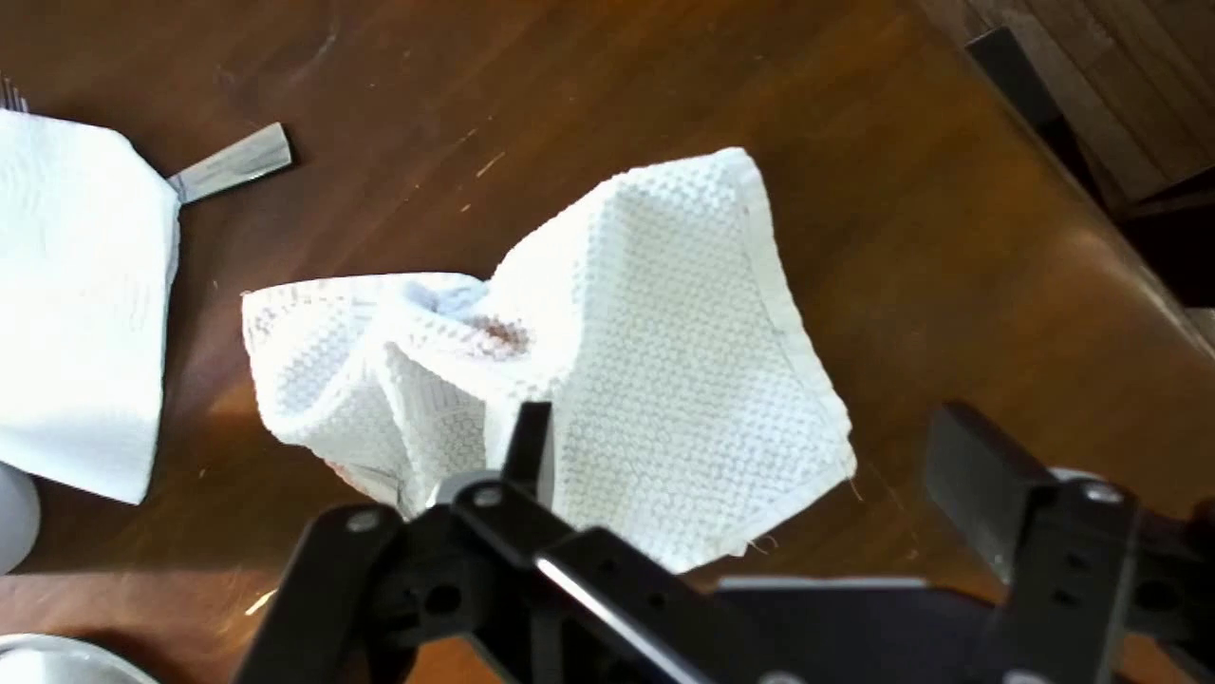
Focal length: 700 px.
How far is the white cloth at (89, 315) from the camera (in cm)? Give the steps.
Actual span ≈ 16.4 cm
Endpoints: (89, 126), (89, 490)
Span in the image = 490 - 126 = 364 px
Depth = focal length · actual span / span in the image = 700 · 16.4 / 364 = 31.5 cm
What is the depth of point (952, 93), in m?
0.27
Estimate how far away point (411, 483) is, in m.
0.29
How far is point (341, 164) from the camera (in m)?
0.30
